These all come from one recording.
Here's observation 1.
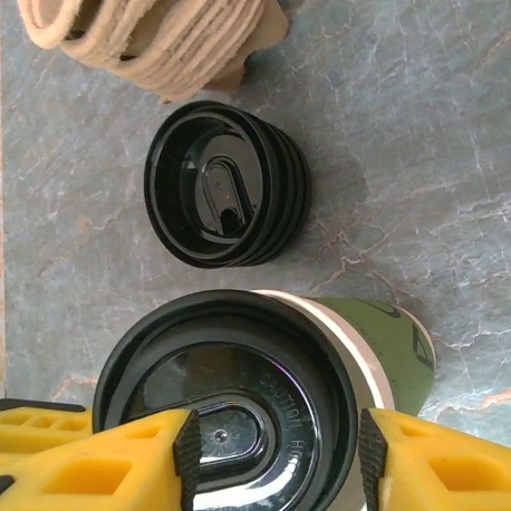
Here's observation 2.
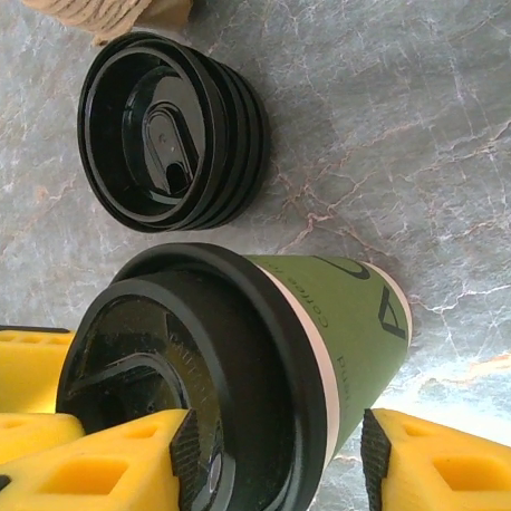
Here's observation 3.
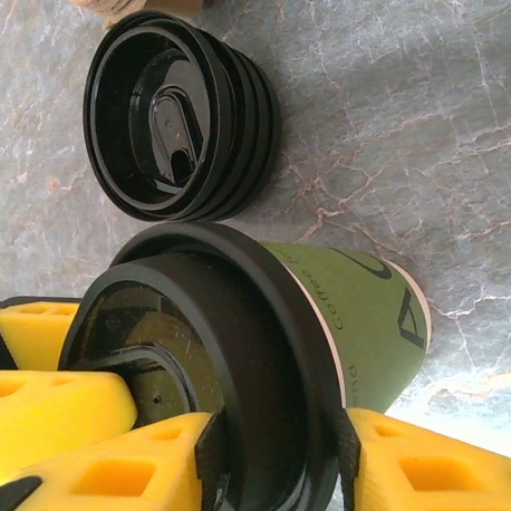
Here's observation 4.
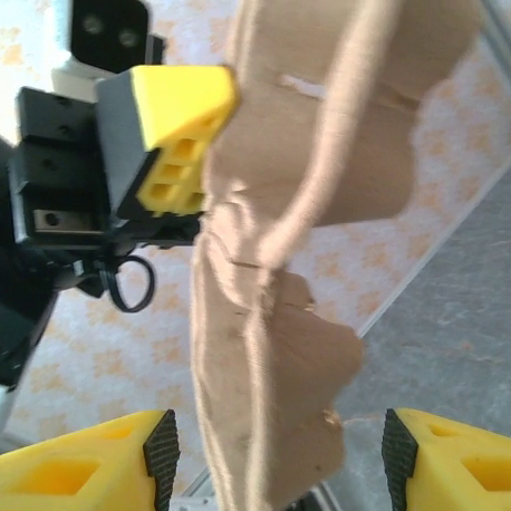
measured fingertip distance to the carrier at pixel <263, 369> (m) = 0.027
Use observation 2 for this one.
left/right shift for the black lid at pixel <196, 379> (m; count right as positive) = -0.021
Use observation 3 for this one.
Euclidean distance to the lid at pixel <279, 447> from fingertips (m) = 0.004
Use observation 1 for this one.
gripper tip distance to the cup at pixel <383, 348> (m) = 0.077
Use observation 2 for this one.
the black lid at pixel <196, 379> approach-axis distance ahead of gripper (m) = 0.020
